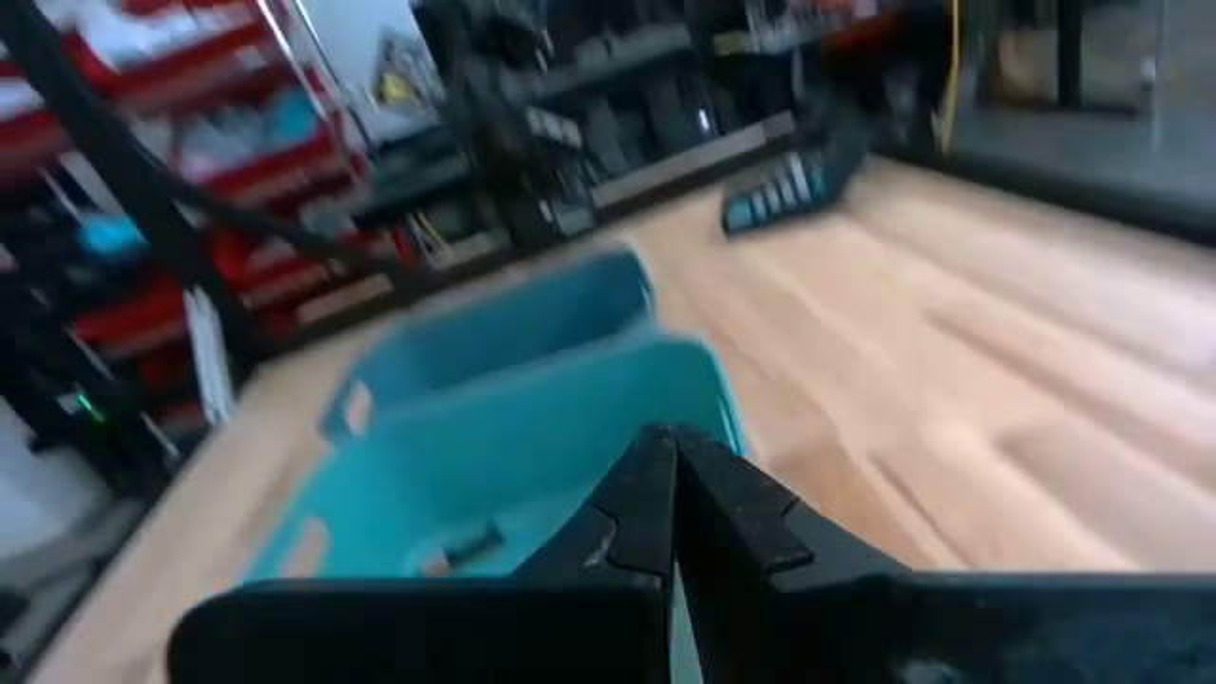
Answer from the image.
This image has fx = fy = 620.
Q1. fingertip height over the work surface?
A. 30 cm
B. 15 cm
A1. B. 15 cm

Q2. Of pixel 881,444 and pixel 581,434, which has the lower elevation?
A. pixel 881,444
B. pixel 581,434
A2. A. pixel 881,444

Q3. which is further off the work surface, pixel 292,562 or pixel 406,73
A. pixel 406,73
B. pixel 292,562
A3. A. pixel 406,73

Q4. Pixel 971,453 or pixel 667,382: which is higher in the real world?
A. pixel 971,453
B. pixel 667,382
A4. B. pixel 667,382

